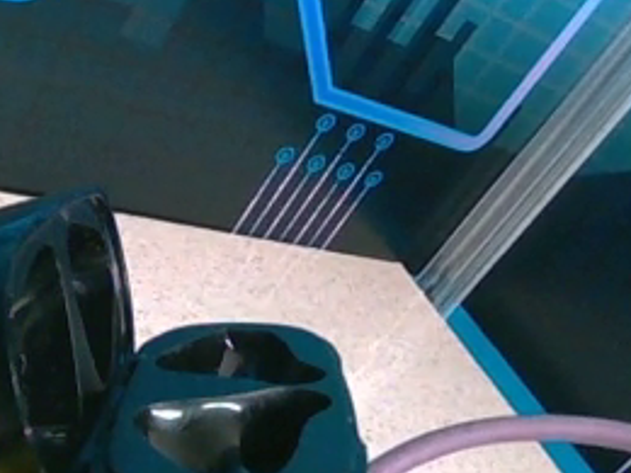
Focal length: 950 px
Which lies at the greater depth: pixel (530, 287) or pixel (248, 187)?
a: pixel (248, 187)
b: pixel (530, 287)

b

Compute the depth of the open case at pixel (217, 447) in camera coordinates.
a: 14 cm
b: 8 cm

b

What's the range from the camera to pixel (25, 32)?
a: 115 cm
b: 60 cm
c: 222 cm
d: 426 cm

b

Guess how far pixel (435, 146) is from the lens.
a: 191 cm
b: 88 cm
c: 130 cm

b

i need the depth for pixel (391, 331)
a: 86 cm
b: 121 cm
c: 171 cm
d: 242 cm

a

Camera distance of pixel (467, 151)?
a: 91 cm
b: 54 cm
c: 152 cm

a

